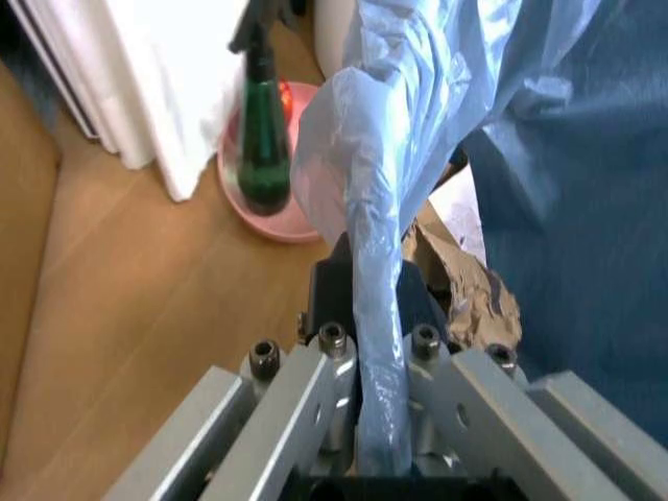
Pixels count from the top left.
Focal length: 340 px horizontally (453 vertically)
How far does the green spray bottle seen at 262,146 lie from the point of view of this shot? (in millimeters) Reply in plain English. From the lens, the green spray bottle seen at 262,146 is about 400 mm away.
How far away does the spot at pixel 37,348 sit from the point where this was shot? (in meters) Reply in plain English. The camera is separated from the spot at pixel 37,348 by 0.383 m.
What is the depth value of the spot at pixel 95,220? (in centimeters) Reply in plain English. From the viewpoint of this photo, the spot at pixel 95,220 is 44.2 cm away.
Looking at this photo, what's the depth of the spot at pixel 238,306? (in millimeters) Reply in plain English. The camera is separated from the spot at pixel 238,306 by 430 mm.
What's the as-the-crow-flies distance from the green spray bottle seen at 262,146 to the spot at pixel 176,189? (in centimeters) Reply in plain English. The distance from the green spray bottle seen at 262,146 to the spot at pixel 176,189 is 13.2 cm.
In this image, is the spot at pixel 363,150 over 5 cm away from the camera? Yep.
